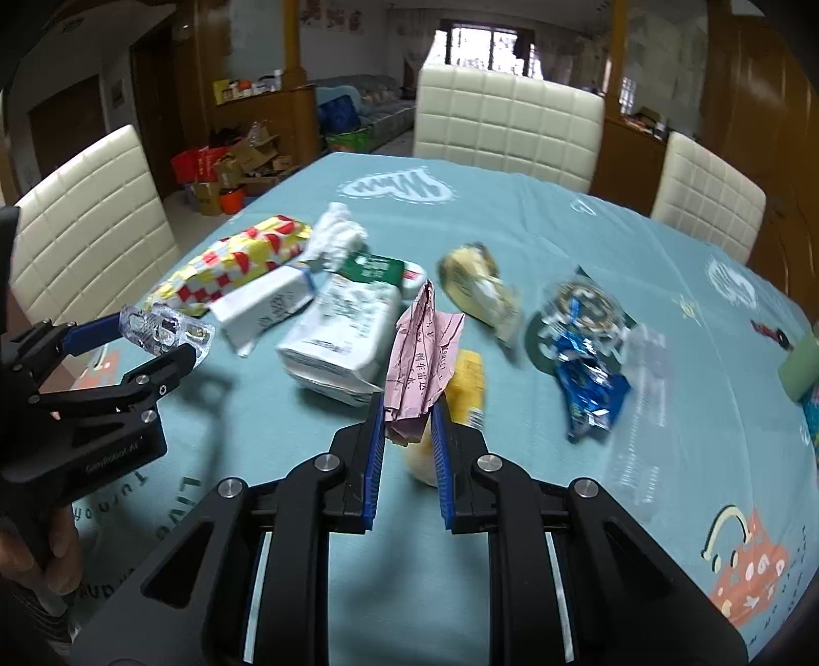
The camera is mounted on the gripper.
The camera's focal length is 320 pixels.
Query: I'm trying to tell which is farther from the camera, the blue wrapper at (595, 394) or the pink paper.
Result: the blue wrapper
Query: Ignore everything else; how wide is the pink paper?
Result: 2.6 cm
